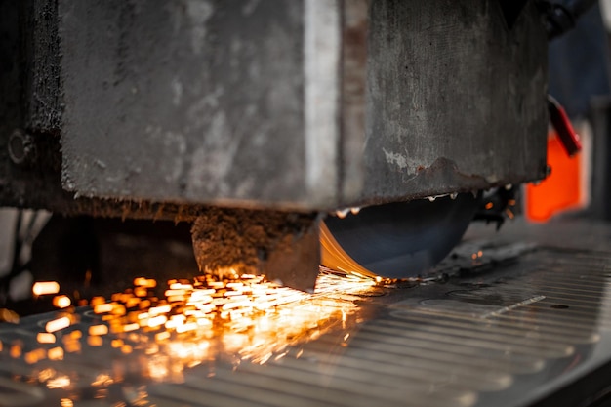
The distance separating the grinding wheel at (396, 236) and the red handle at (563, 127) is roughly 0.35 m.
